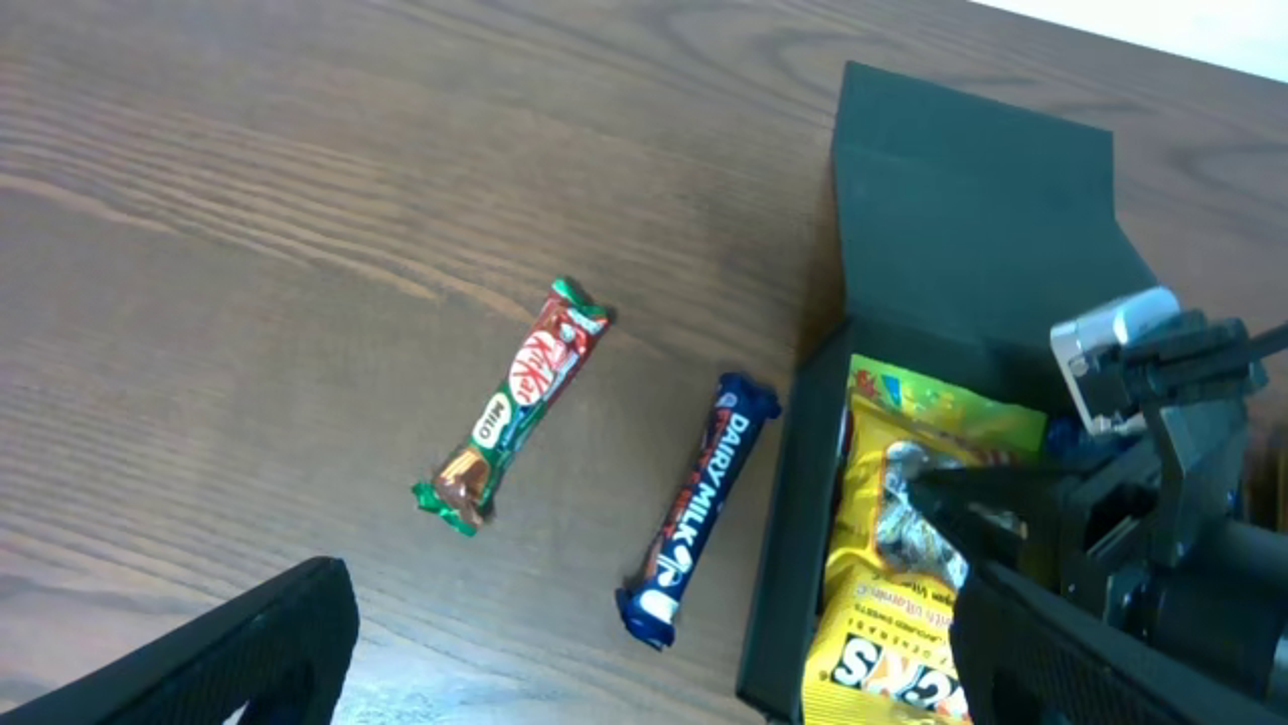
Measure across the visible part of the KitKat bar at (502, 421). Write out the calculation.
True size ≈ 14.0 cm
Endpoints: (441, 516), (586, 294)
Size in pixels = √((586 - 441)² + (516 - 294)²) = 265 px
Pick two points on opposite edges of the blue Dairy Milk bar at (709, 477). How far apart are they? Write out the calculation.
True size ≈ 14.3 cm
Endpoints: (636, 637), (754, 381)
Size in pixels = √((754 - 636)² + (637 - 381)²) = 282 px
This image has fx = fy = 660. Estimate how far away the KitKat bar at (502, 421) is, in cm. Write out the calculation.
Depth = focal length · true size / size in pixels = 660 · 14.0 / 265 = 34.9 cm
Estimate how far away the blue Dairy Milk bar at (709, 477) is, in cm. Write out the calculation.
Depth = focal length · true size / size in pixels = 660 · 14.3 / 282 = 33.5 cm
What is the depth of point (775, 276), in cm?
40.2
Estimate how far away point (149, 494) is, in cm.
32.8
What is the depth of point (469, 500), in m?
0.318
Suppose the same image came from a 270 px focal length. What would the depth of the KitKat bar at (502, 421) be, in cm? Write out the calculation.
Depth = focal length · true size / size in pixels = 270 · 14.0 / 265 = 14.3 cm
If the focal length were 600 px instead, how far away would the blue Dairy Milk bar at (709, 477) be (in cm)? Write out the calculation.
Depth = focal length · true size / size in pixels = 600 · 14.3 / 282 = 30.4 cm
